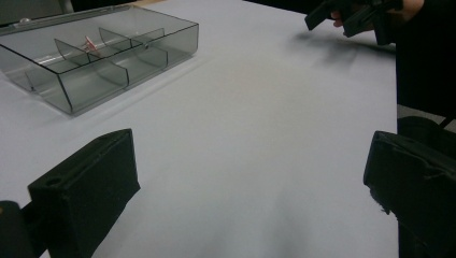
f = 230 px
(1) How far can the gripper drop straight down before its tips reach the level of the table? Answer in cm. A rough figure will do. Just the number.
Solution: 6
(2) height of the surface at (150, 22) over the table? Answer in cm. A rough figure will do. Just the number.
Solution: 3
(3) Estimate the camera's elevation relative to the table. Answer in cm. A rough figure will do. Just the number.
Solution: 14
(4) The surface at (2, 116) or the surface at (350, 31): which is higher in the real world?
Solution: surface at (350, 31)
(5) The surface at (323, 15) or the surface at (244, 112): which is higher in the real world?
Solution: surface at (323, 15)
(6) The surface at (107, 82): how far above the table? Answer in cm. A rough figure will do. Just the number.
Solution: 2
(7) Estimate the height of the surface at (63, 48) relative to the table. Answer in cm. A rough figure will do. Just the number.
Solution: 2
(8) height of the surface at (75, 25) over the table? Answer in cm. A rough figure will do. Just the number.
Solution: 3
